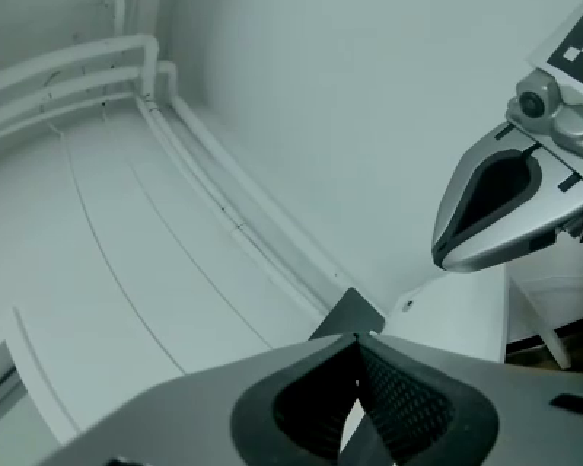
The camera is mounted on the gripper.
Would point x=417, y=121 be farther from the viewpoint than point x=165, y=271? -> no
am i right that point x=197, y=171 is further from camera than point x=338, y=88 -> yes
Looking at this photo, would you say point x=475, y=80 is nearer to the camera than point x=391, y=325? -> yes
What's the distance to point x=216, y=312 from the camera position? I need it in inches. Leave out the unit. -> 36.5
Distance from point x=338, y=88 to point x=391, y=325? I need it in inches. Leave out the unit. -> 42.8
